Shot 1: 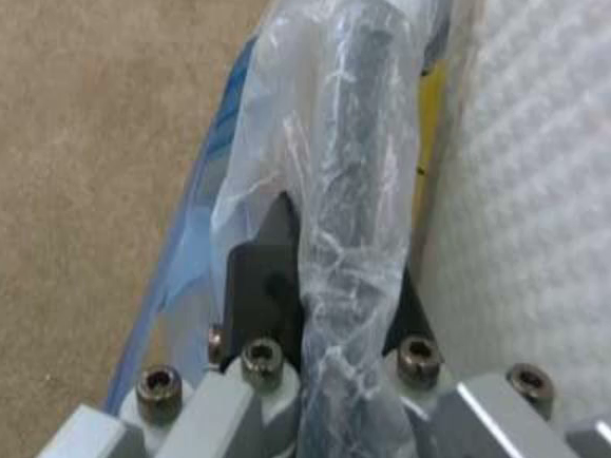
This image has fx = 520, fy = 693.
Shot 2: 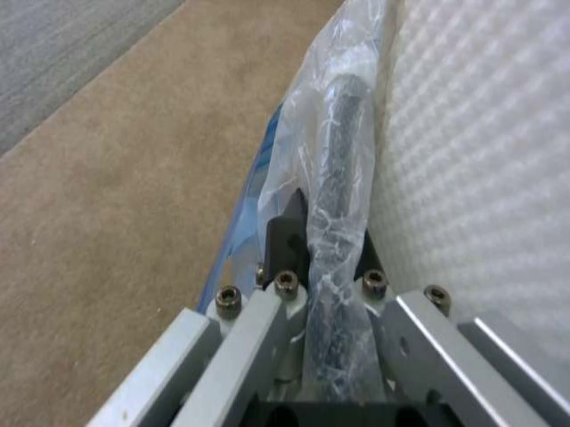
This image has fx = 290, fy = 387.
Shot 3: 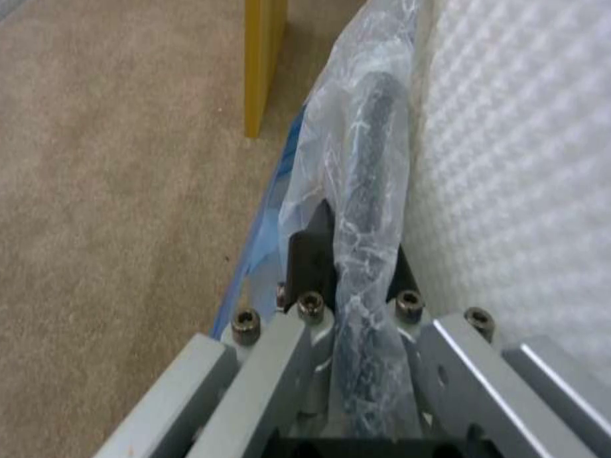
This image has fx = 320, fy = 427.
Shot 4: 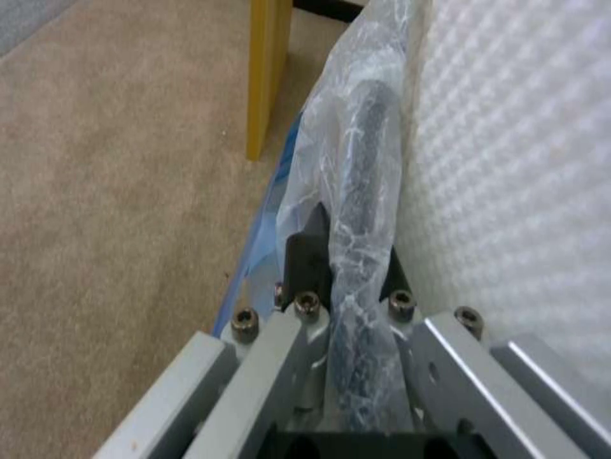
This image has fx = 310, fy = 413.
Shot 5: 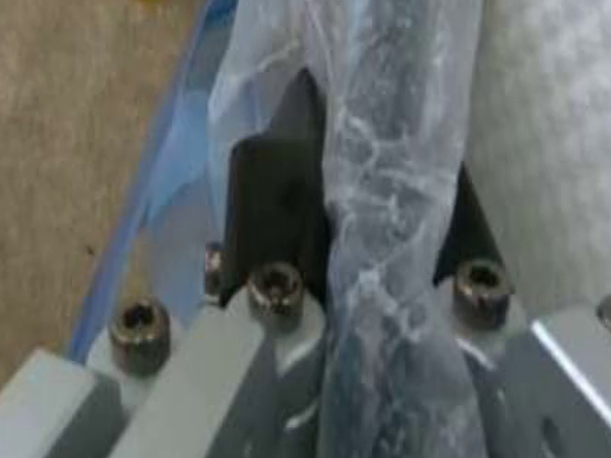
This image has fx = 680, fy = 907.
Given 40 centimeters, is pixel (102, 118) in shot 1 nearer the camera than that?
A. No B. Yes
A
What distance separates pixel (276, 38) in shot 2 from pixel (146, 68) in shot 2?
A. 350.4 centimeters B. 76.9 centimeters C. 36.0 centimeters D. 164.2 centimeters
C
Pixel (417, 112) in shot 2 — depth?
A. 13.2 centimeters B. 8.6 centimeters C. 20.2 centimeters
A
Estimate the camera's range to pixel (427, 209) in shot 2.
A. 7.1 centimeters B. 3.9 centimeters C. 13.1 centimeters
C
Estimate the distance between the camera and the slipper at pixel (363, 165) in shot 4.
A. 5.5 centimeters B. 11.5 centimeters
B
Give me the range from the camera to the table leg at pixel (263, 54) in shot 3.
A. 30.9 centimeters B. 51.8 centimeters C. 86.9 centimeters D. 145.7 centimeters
B
